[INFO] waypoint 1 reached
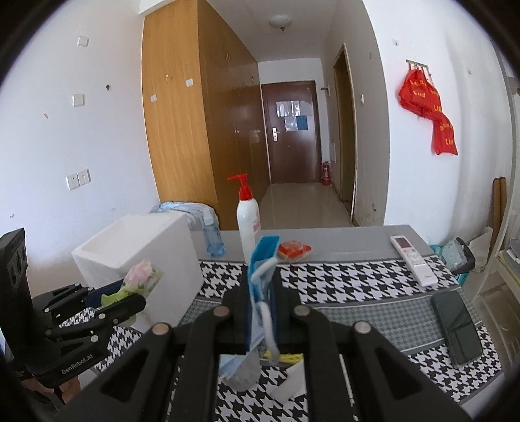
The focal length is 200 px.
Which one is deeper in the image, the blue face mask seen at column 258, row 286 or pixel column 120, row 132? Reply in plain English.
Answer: Between pixel column 120, row 132 and the blue face mask seen at column 258, row 286, the object deeper in the scene is pixel column 120, row 132.
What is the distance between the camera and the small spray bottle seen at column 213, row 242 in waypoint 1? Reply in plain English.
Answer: Relative to the camera, the small spray bottle seen at column 213, row 242 in waypoint 1 sits at a depth of 18.8 inches.
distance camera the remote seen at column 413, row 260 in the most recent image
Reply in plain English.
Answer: Judging by eye, the remote seen at column 413, row 260 in the most recent image is 13.2 inches from the camera.
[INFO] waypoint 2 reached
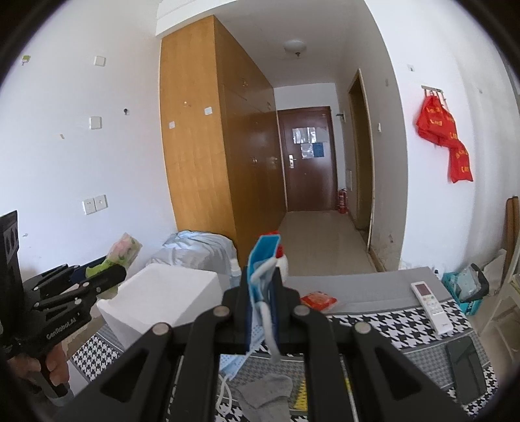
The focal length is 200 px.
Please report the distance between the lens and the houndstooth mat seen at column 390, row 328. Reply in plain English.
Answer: From the viewpoint of this photo, the houndstooth mat seen at column 390, row 328 is 12.2 inches away.
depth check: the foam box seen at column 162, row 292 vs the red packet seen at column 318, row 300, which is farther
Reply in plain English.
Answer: Of the foam box seen at column 162, row 292 and the red packet seen at column 318, row 300, the camera is farther from the red packet.
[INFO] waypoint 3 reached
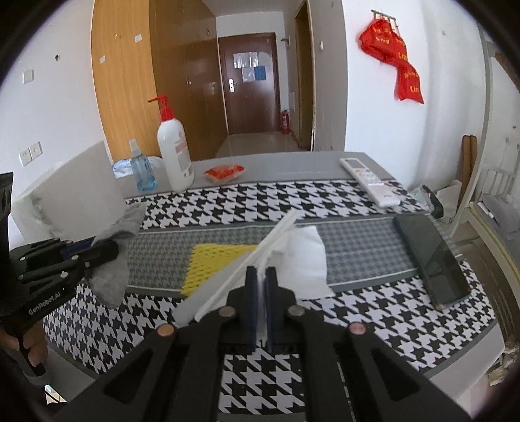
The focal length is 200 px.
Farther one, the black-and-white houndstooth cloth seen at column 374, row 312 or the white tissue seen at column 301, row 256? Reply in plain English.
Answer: Comparing the black-and-white houndstooth cloth seen at column 374, row 312 with the white tissue seen at column 301, row 256, the object at greater depth is the black-and-white houndstooth cloth.
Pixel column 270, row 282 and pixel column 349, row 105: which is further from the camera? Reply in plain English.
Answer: Of the pair pixel column 270, row 282 and pixel column 349, row 105, the one farther out is pixel column 349, row 105.
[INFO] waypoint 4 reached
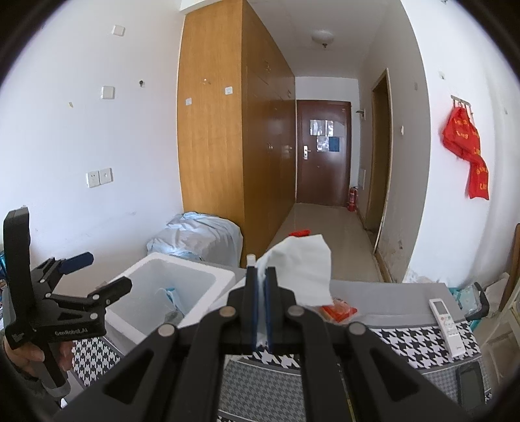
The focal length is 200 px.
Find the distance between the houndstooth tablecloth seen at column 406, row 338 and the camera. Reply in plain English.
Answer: The houndstooth tablecloth seen at column 406, row 338 lies at roughly 10.9 inches from the camera.
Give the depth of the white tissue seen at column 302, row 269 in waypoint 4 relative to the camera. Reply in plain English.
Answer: The white tissue seen at column 302, row 269 in waypoint 4 is at a depth of 4.9 inches.
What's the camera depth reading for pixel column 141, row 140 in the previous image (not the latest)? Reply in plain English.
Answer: Along the camera's viewing axis, pixel column 141, row 140 in the previous image (not the latest) is 49.1 inches out.
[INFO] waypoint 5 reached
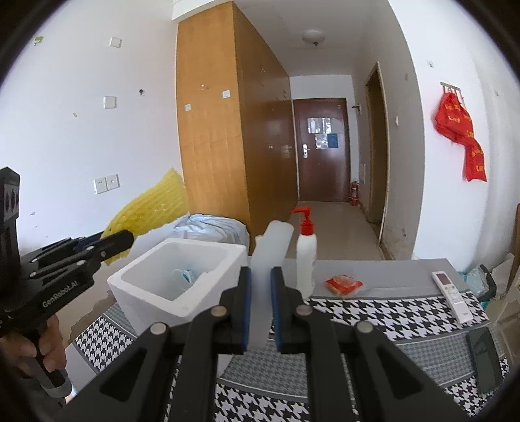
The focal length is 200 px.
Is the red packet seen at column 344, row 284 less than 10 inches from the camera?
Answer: No
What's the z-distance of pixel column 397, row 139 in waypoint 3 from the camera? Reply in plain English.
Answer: Looking through the camera, pixel column 397, row 139 in waypoint 3 is about 43.8 inches away.
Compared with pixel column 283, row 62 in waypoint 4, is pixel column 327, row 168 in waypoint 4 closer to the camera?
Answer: No
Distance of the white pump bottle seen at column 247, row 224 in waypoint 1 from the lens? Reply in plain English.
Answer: Looking through the camera, the white pump bottle seen at column 247, row 224 in waypoint 1 is about 15.9 inches away.
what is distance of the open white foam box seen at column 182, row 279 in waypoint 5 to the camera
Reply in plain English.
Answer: Along the camera's viewing axis, the open white foam box seen at column 182, row 279 in waypoint 5 is 13.7 inches out.
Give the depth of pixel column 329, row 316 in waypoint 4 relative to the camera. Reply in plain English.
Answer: The photo places pixel column 329, row 316 in waypoint 4 at a depth of 14.4 inches.
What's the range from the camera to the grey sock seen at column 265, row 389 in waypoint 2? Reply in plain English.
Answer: From where the picture was taken, the grey sock seen at column 265, row 389 in waypoint 2 is about 9.5 inches away.
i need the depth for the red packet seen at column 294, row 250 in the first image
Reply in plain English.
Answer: The red packet seen at column 294, row 250 in the first image has a depth from the camera of 17.1 inches.
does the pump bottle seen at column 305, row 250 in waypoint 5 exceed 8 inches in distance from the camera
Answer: Yes
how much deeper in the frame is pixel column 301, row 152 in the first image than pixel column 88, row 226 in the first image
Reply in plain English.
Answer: From the viewpoint, pixel column 301, row 152 in the first image is farther than pixel column 88, row 226 in the first image by approximately 105.0 inches.
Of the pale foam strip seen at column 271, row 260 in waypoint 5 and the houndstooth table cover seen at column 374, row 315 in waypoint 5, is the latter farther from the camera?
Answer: Yes
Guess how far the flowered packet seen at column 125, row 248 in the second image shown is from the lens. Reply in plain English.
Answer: The z-distance from the camera to the flowered packet seen at column 125, row 248 in the second image shown is 6.5 inches.
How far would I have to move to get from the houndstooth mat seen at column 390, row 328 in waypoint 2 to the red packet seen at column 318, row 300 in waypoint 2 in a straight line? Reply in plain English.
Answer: The estimated distance from the red packet seen at column 318, row 300 in waypoint 2 to the houndstooth mat seen at column 390, row 328 in waypoint 2 is 7.2 inches.
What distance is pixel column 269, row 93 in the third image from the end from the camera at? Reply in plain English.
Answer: In camera coordinates, pixel column 269, row 93 in the third image from the end has a depth of 122.0 inches.
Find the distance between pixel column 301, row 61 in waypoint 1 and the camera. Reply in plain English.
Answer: Pixel column 301, row 61 in waypoint 1 appears at a camera distance of 110.0 inches.
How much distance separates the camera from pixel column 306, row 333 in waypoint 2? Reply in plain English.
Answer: The camera depth at pixel column 306, row 333 in waypoint 2 is 2.7 inches.
